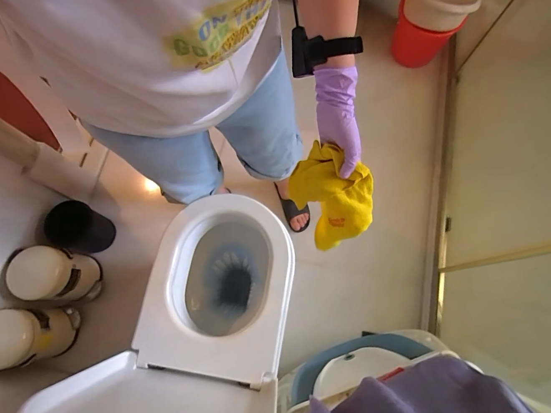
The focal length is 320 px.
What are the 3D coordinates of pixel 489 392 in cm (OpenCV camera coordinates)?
(39.6, 34.5, 59.9)

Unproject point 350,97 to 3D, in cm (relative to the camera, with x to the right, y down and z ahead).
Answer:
(10.9, -15.8, 47.1)

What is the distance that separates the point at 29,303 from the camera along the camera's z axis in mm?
1087

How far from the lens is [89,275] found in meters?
1.18

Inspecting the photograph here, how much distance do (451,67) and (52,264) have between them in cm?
171.1

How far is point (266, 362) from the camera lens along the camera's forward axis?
28.70 inches

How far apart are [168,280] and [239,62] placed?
23.32 inches

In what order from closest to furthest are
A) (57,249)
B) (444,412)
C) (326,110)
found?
(326,110), (444,412), (57,249)

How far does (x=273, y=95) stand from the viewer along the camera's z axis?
2.072ft

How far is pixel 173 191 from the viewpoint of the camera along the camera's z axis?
738mm

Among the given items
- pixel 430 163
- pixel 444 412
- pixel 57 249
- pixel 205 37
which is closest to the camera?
pixel 205 37

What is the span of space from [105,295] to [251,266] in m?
0.64

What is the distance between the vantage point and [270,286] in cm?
79.3

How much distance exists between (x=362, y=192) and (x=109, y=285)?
3.643ft

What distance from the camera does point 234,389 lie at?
0.87 metres

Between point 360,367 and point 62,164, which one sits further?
point 62,164

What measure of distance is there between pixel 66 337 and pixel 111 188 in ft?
1.89

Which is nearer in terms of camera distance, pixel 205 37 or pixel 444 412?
pixel 205 37

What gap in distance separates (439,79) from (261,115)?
3.783 ft

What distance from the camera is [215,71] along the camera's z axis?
35.2cm

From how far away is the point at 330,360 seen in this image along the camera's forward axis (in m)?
0.97

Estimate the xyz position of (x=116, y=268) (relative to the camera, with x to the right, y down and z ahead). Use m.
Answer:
(-0.631, 0.245, 1.286)

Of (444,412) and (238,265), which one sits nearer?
(444,412)
